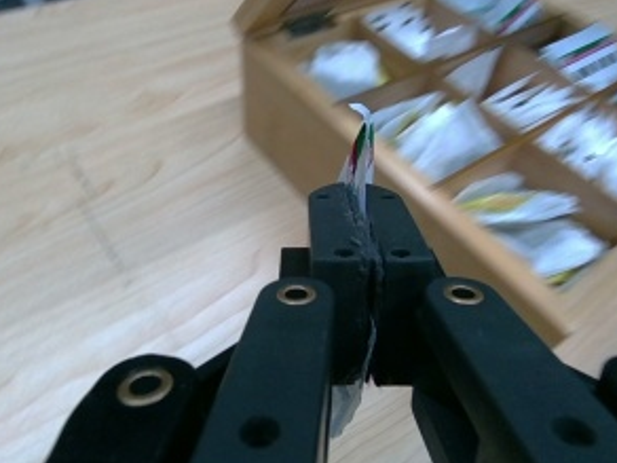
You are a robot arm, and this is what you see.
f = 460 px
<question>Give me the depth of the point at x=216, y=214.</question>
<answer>About 0.280 m.</answer>
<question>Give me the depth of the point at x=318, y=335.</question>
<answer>About 0.067 m.</answer>
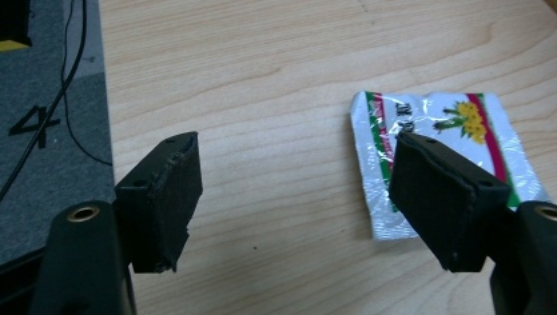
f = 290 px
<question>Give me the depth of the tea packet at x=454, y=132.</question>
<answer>About 0.129 m.</answer>
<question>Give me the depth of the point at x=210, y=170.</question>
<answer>About 0.131 m.</answer>
